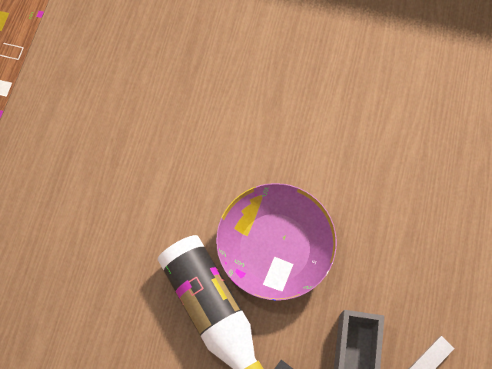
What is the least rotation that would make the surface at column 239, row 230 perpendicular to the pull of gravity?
42°
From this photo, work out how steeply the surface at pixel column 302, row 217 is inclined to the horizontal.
43°
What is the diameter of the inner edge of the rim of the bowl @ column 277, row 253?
13.6 cm
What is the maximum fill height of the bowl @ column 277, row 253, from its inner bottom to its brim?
3.6 cm
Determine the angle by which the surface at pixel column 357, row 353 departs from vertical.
90°
